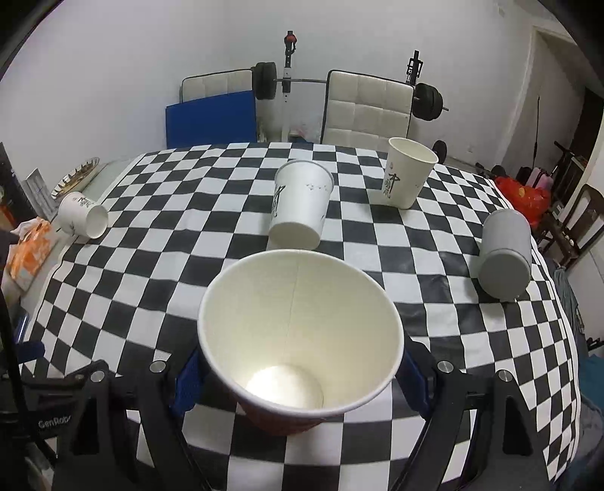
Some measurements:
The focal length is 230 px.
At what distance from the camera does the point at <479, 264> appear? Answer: 228 mm.
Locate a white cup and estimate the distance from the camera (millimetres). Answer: <300, 204>, 229 mm
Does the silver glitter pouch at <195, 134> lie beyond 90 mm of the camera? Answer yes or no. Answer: No silver glitter pouch in this image.
